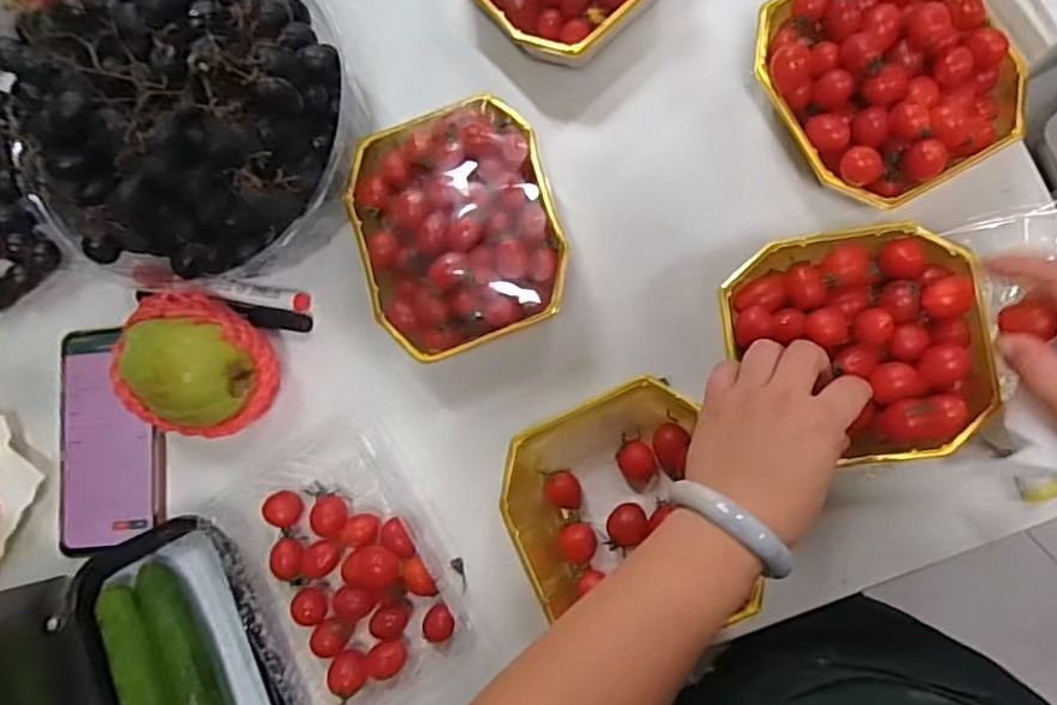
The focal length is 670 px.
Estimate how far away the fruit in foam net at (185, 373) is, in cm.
45.0
